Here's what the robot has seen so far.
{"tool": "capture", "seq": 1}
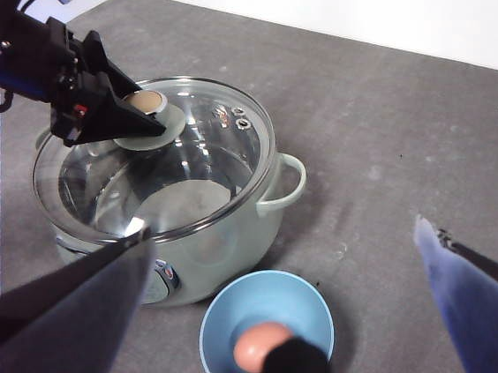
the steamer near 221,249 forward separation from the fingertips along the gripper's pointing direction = 20.5 cm
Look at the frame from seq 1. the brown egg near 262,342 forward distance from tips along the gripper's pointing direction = 16.7 cm
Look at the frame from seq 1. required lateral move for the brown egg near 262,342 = left
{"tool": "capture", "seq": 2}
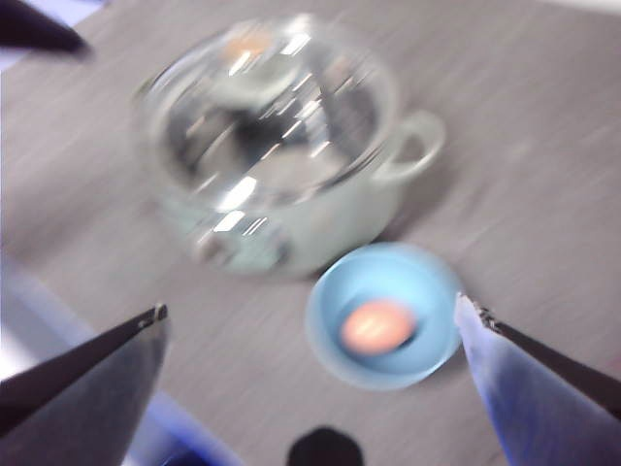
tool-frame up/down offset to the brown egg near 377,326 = 13.4 cm down
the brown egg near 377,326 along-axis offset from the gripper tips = 19.7 cm
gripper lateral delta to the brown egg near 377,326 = 5.0 cm right
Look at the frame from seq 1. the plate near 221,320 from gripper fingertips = 29.0 cm
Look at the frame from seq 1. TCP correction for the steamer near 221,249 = 6.4 cm left, then 14.3 cm down
